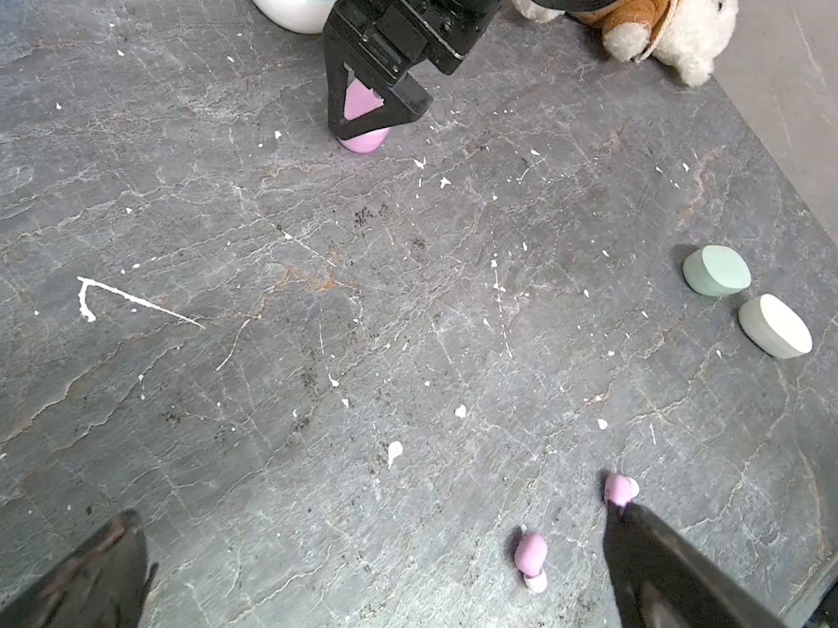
How far back from the lens is the shut white case at (775, 325), in inches?
Answer: 16.4
How wide must the gripper open to fit around the shut mint case at (715, 271), in inches?
Answer: 2.3
